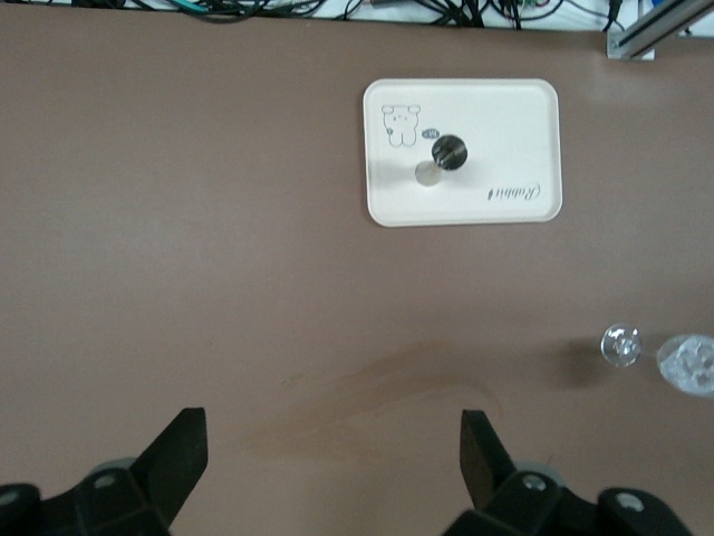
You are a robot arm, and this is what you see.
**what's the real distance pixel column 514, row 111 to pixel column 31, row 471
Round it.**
90 cm.

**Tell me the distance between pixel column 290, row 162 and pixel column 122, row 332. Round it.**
35 cm.

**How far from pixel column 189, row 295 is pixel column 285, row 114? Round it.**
30 cm.

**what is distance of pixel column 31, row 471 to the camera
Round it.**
62 cm.

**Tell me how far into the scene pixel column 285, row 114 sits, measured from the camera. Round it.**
64 cm.

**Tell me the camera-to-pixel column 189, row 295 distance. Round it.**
63 cm.

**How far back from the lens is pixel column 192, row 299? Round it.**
63 cm.

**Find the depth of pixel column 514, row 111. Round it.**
67 cm.

